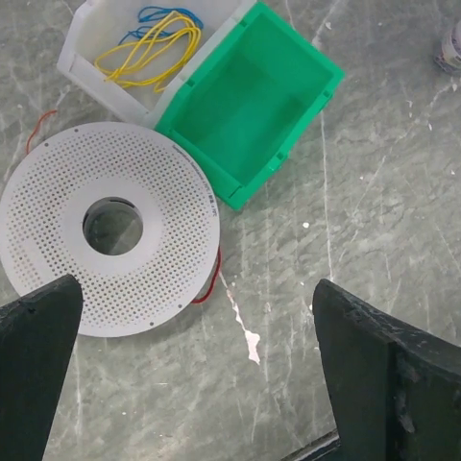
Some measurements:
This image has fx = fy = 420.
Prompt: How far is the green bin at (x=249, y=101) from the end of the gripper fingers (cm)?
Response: 39.1

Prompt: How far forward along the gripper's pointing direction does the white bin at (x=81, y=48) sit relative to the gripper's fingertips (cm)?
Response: 33.2

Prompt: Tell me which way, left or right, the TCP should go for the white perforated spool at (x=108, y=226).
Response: left

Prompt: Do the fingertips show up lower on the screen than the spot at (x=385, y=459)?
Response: no

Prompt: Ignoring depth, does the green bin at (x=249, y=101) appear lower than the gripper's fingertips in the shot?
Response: no

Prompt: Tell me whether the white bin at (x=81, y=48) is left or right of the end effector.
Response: left

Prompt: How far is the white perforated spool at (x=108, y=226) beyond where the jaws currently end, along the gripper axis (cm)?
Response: 20.5

